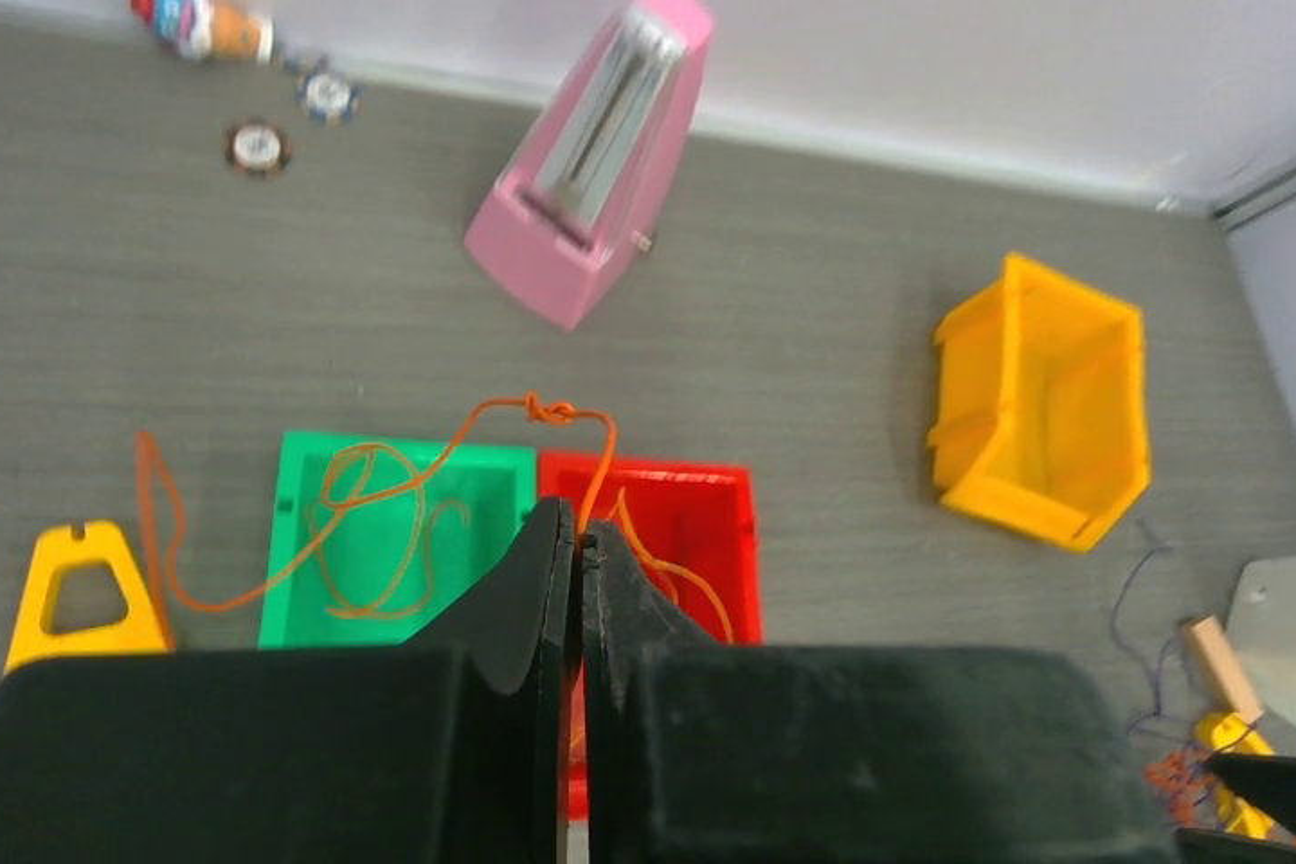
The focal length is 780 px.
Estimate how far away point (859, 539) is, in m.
0.53
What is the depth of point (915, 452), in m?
0.56
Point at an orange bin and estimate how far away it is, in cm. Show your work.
Position in the image: (1035, 440)
Endpoints: (1033, 535), (1051, 270)
Apparent span = sqrt((1051 - 1033)^2 + (535 - 270)^2) = 266 px
Real span ≈ 18.9 cm
Distance from the camera = focal length * real span / apparent span = 780 * 18.9 / 266 = 55.4 cm
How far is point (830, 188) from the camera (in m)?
0.62
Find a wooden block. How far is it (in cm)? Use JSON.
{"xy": [1212, 648], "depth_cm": 57.4}
